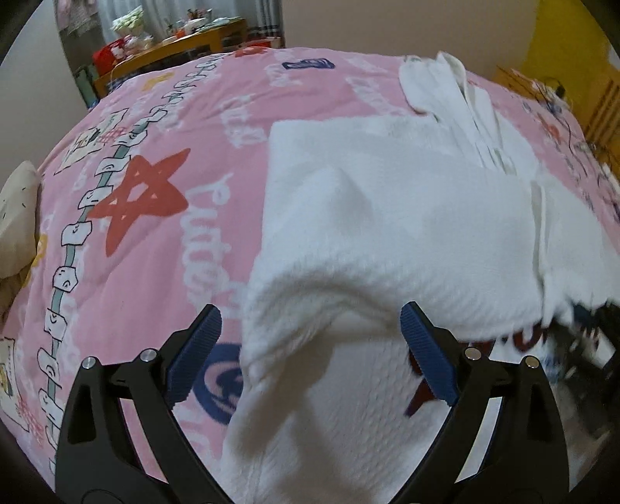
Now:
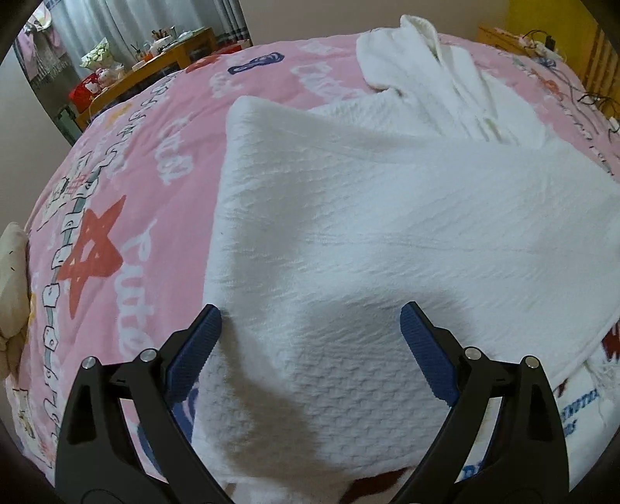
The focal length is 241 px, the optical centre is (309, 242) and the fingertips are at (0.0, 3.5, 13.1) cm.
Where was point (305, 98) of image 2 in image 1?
[359, 106]
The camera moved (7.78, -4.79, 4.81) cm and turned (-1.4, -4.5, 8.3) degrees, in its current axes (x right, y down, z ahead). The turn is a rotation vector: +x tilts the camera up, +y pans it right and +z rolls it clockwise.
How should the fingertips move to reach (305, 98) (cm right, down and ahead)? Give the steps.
Same point in image 1: (359, 106)
Lens distortion: too large to triangulate
Estimated depth: about 26.1 cm
Right of the camera: about -0.5 cm
Down from the camera: about -17.9 cm
Offset = (right, down, depth) - fingertips = (-0.5, -17.9, 26.1) - (0.0, 3.5, 13.1) = (-0.5, -21.4, 13.0) cm
Between the fingers? no
